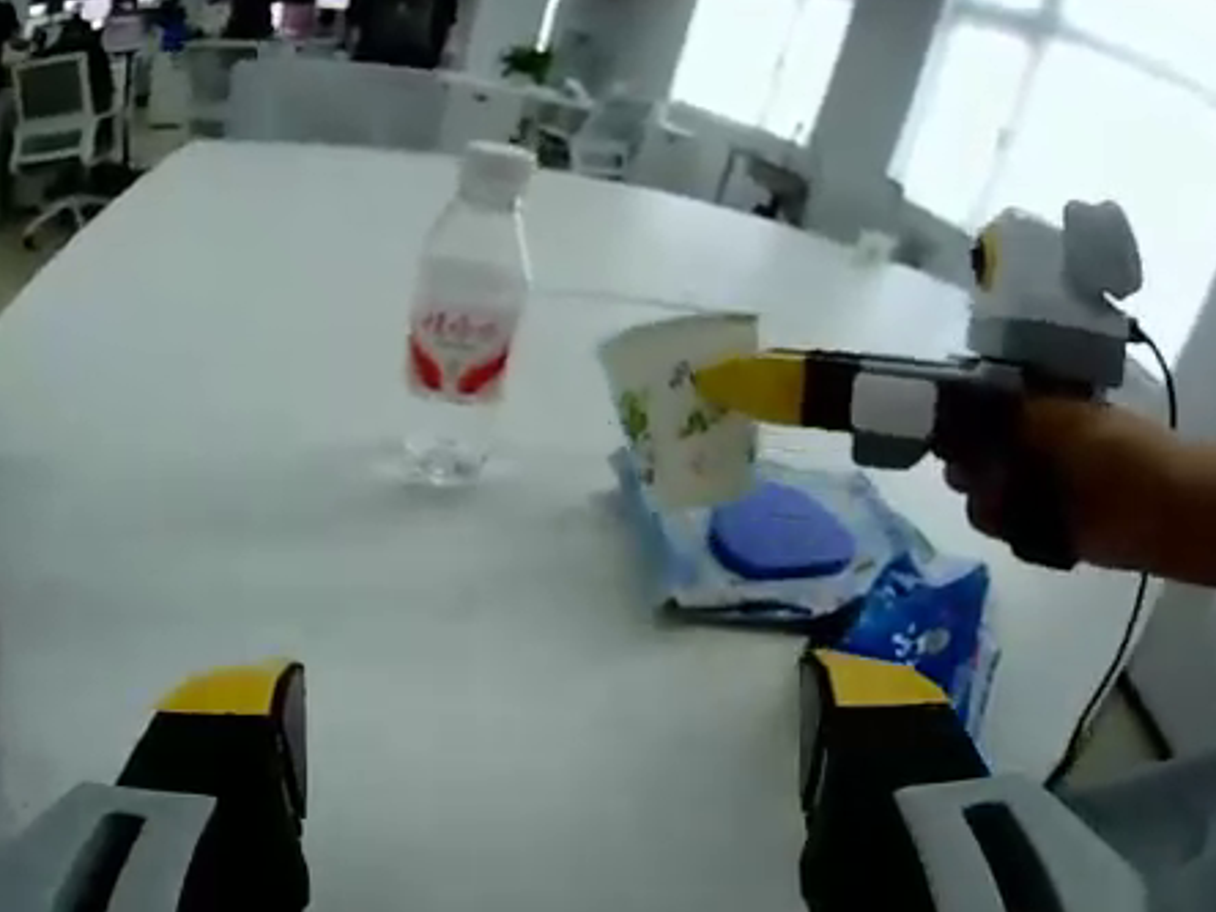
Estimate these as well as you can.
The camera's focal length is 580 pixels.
<question>In terms of depth, which comes first from the camera: the red-and-white label or the white cap?
A. the white cap
B. the red-and-white label</question>
<answer>A</answer>
<question>how wide would u say the red-and-white label is
A. 22 mm
B. 46 mm
C. 32 mm
D. 66 mm</question>
<answer>B</answer>
<question>What's the depth of the paper cup in this frame?
A. 467 mm
B. 900 mm
C. 1735 mm
D. 242 mm</question>
<answer>D</answer>
